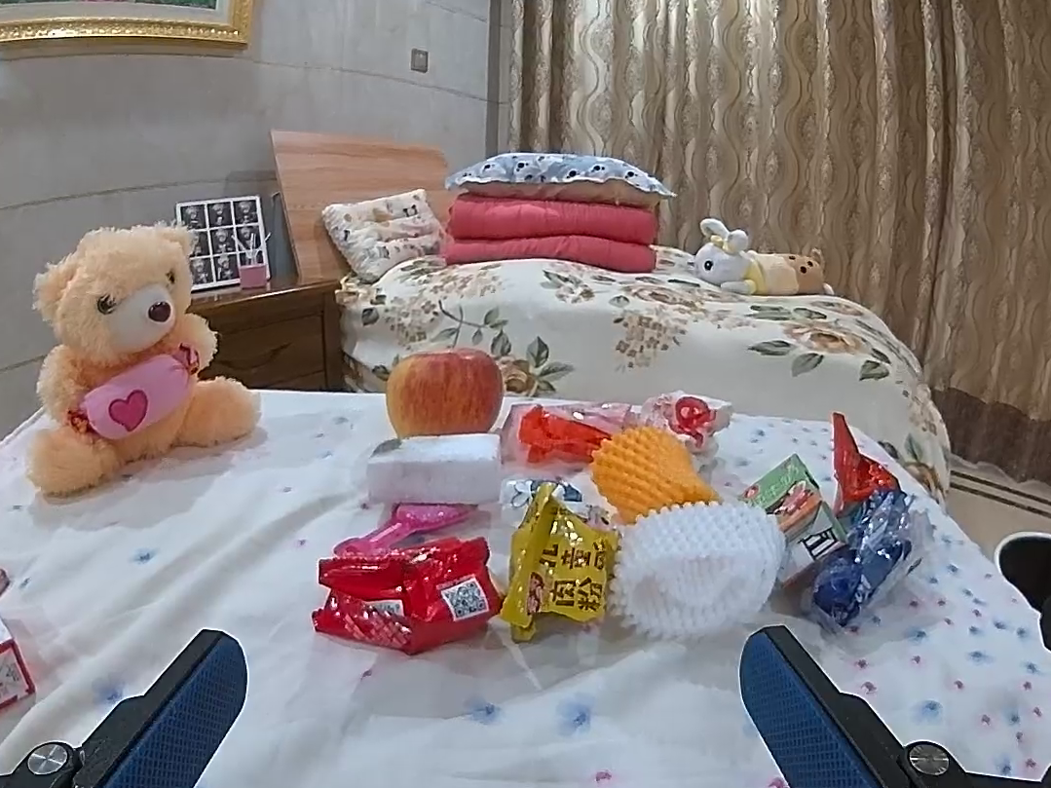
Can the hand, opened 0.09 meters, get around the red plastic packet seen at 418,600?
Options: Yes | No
Yes

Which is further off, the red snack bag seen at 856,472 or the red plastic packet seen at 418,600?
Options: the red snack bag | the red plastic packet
the red snack bag

